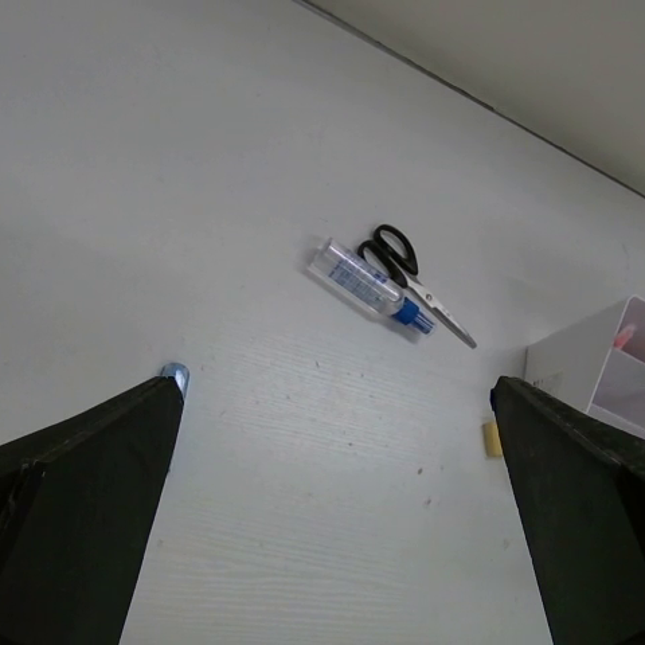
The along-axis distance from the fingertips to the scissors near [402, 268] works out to 302 millimeters.
